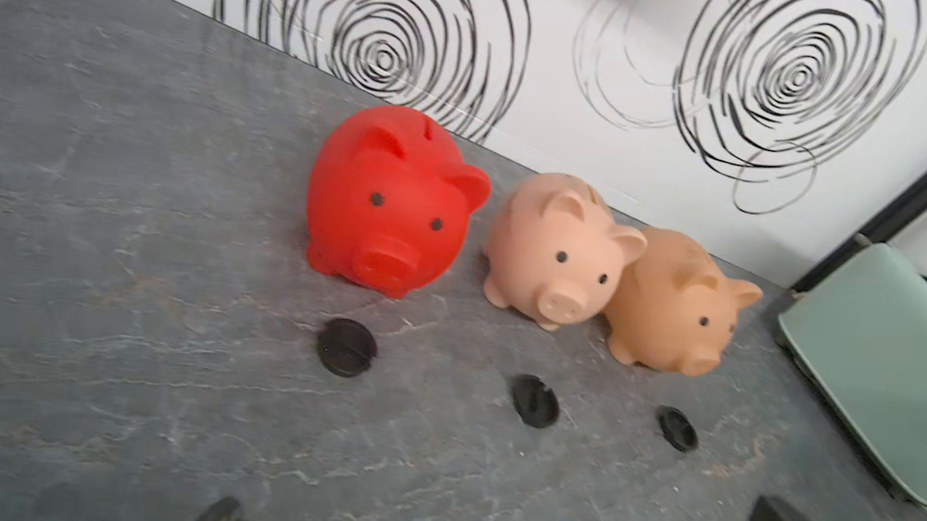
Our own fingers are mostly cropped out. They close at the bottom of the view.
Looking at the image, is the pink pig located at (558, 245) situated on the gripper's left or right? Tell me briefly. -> The pink pig located at (558, 245)? right.
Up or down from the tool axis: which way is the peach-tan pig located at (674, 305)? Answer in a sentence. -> Move down.
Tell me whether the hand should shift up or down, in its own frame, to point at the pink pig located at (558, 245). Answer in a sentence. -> Shift down.
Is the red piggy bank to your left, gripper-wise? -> yes
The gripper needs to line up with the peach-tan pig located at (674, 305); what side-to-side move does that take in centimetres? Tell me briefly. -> 13.9 cm right or so.
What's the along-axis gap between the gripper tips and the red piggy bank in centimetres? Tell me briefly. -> Approximately 20.8 cm.
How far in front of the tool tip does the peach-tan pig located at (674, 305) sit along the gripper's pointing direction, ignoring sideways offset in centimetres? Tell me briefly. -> 27.8 cm.
